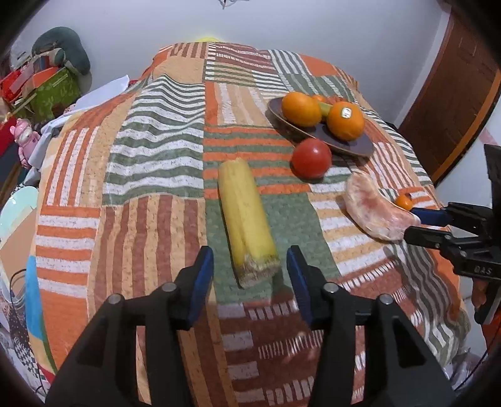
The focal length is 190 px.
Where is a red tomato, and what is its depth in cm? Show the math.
Position in the image: (311, 158)
Opposite edges: (294, 148), (327, 171)
Span in the image = √((327 - 294)² + (171 - 148)²) = 40 px
Real span ≈ 4.5 cm
Distance = focal length · real span / span in the image = 190 · 4.5 / 40 = 21.4 cm
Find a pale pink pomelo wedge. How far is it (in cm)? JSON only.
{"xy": [376, 211], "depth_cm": 17.4}
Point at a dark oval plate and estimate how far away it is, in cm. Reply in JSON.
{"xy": [350, 141], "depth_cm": 26.8}
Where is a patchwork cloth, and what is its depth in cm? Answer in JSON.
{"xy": [157, 188], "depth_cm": 17.3}
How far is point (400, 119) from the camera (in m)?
1.574
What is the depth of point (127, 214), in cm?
15.6
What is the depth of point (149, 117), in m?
0.211
